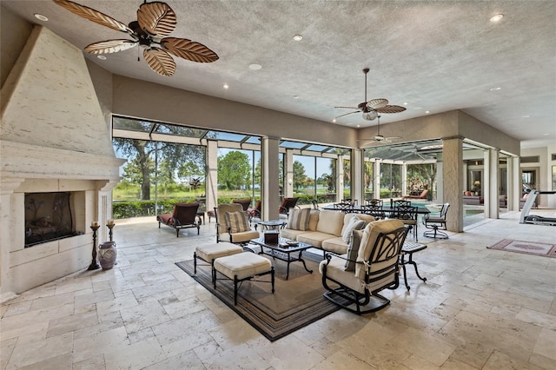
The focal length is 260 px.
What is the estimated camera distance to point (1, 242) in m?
3.34

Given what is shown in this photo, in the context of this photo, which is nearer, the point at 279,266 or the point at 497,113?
the point at 279,266

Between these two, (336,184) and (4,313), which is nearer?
(4,313)

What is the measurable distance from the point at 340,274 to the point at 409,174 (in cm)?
1970

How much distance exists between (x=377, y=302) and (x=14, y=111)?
531 centimetres

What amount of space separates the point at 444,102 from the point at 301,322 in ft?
23.8

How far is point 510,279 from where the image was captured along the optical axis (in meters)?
4.11

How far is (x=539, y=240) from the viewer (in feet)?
22.7

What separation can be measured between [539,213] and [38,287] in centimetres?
1857

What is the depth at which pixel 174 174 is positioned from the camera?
10.7 m

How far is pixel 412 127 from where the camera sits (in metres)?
8.99

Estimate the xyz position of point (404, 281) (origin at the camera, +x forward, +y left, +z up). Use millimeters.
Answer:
(3945, -1937, -1484)

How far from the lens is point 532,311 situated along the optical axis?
3.10m

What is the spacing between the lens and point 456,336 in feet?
8.48

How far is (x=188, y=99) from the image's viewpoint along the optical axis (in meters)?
6.43

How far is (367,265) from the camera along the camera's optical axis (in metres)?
2.89

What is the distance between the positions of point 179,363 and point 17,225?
10.7 feet

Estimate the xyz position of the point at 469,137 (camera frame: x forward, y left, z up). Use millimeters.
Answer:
(8516, -6335, 1566)

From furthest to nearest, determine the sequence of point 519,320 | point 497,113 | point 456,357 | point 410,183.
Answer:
point 410,183
point 497,113
point 519,320
point 456,357

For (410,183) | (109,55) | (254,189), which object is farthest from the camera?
(410,183)

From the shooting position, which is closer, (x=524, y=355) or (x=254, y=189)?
(x=524, y=355)

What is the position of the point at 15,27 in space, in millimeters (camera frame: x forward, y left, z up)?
(3594, 3668, 2201)

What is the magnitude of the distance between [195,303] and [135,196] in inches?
324
